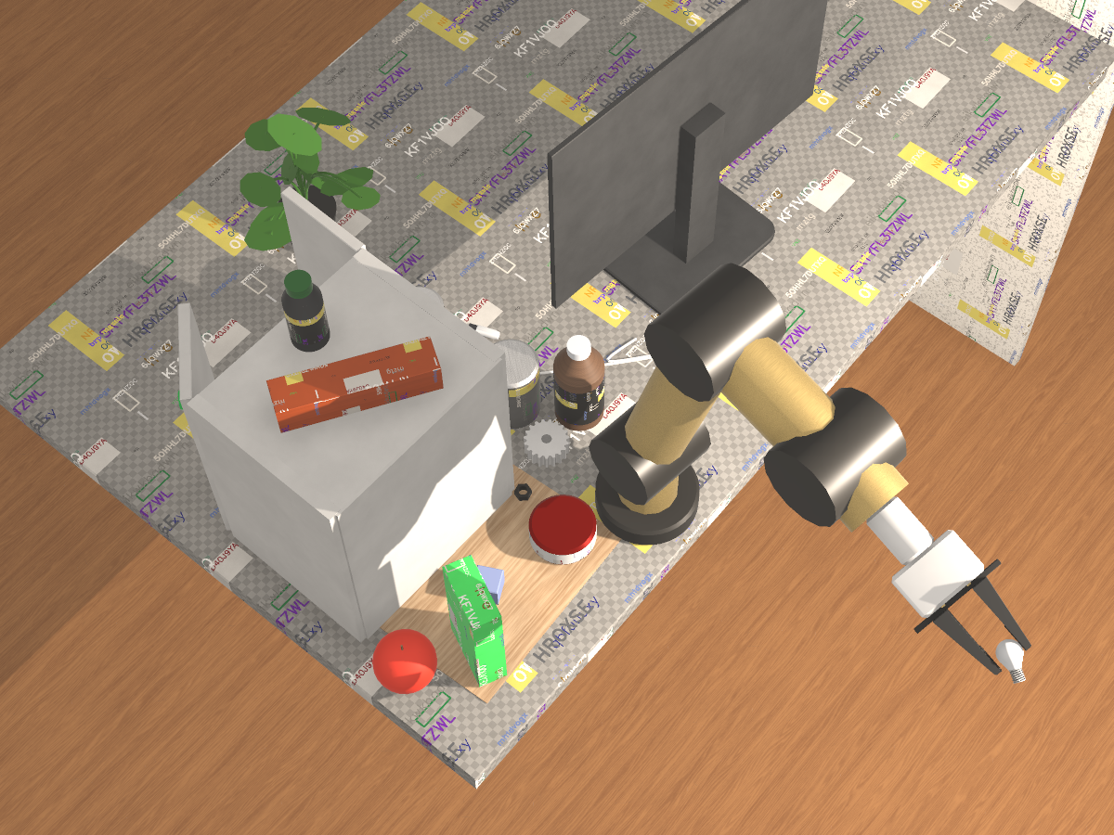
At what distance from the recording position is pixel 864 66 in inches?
108.49

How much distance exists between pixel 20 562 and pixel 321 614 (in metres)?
1.196

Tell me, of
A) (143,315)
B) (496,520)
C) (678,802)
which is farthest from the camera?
(678,802)

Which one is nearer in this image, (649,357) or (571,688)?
(649,357)

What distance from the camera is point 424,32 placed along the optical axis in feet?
9.191

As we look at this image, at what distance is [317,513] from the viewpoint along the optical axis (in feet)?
6.658

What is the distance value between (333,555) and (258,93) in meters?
1.975

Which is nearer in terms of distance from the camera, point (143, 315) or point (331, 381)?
point (331, 381)

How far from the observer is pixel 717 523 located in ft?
10.934

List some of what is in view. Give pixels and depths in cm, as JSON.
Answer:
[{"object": "gear", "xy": [546, 443], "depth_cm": 243.4}, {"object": "monitor", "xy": [680, 157], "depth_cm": 239.4}]

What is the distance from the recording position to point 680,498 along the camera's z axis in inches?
92.47

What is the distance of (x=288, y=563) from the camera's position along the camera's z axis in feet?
7.455

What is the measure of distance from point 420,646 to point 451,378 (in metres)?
0.336

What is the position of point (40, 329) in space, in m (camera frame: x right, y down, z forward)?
(-0.700, -0.119, 2.537)

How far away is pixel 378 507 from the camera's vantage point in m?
2.088

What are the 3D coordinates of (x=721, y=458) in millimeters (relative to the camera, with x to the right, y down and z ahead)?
(213, 53, 2419)

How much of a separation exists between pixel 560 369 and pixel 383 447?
1.190 ft

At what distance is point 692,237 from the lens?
2524 mm
